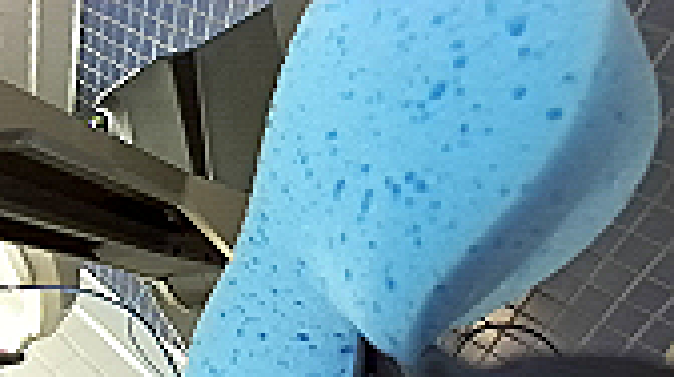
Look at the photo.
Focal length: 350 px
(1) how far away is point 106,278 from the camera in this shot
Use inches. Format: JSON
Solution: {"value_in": 41.8}
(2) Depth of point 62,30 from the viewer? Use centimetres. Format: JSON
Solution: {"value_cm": 101.6}
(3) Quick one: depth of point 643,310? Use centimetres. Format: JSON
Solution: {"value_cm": 53.3}
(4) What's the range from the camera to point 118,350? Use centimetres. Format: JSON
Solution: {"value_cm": 96.0}
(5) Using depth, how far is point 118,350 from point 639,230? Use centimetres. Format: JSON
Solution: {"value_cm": 119.4}
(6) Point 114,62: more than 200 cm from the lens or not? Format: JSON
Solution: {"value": false}
